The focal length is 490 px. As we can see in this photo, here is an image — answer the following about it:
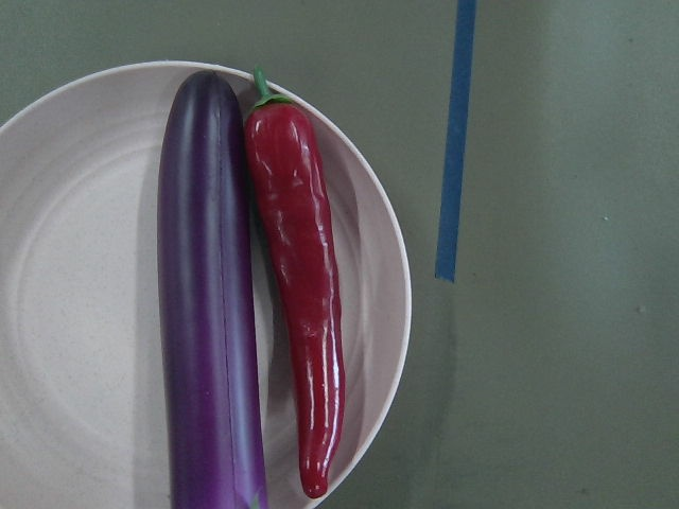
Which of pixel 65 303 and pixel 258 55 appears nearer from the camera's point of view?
pixel 65 303

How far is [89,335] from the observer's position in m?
0.250

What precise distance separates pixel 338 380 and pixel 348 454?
3.3 cm

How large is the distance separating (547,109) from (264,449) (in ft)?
0.760

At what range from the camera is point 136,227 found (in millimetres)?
257

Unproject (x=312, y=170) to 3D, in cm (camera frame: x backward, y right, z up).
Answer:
(-22.5, -1.3, 4.0)

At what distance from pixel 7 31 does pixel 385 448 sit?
0.307 meters

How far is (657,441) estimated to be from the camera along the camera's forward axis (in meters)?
0.246

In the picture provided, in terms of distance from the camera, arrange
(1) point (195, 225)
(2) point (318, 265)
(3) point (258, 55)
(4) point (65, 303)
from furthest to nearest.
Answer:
(3) point (258, 55)
(4) point (65, 303)
(2) point (318, 265)
(1) point (195, 225)

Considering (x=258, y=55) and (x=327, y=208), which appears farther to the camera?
(x=258, y=55)

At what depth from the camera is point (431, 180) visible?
0.864ft

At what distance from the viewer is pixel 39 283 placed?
25.3cm

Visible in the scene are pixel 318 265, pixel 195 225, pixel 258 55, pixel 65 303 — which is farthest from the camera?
pixel 258 55

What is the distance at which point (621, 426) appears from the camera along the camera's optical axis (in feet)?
0.811

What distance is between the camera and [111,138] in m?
0.258

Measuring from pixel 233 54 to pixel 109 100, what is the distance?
71 mm

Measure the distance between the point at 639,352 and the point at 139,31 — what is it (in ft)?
1.044

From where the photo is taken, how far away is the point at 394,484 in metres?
0.244

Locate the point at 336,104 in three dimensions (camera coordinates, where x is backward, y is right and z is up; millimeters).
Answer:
(-269, -2, 83)

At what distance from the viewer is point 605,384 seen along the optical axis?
0.250m

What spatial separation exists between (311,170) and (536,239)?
4.91 inches

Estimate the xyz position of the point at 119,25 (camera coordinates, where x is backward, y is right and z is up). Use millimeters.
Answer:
(-275, -123, 130)

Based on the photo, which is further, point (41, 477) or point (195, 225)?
point (41, 477)
